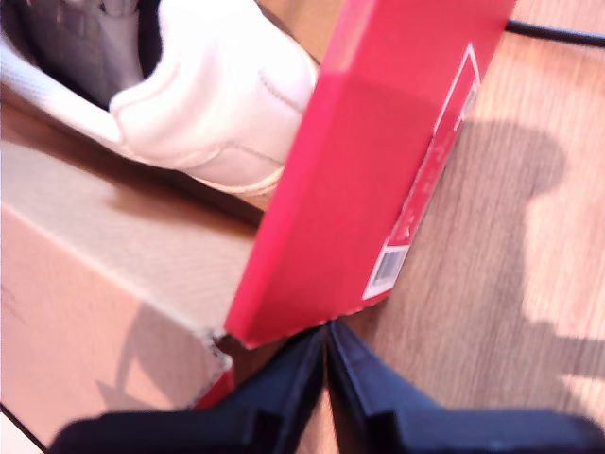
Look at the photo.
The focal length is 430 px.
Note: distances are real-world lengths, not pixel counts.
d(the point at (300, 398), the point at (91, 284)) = 59 millimeters
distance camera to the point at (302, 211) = 83 millimeters
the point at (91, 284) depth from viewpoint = 105 millimeters
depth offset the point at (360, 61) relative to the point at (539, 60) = -88 millimeters
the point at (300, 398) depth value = 87 millimeters
